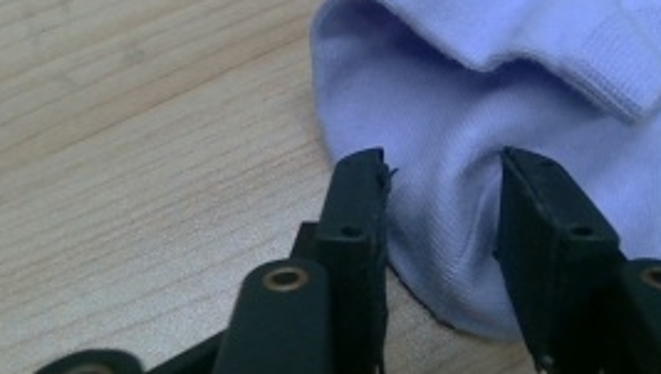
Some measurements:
Q1. I want to know how far the surface at x=630, y=172 is from the surface at x=58, y=162.
Options: 60 millimetres | 238 millimetres | 120 millimetres
A1. 120 millimetres

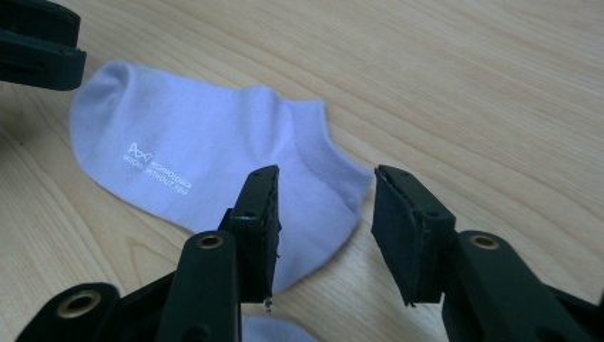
Q2. I want to know how far the surface at x=311, y=282 is from the surface at x=341, y=307. In millimeters, please.
A2. 15 millimetres

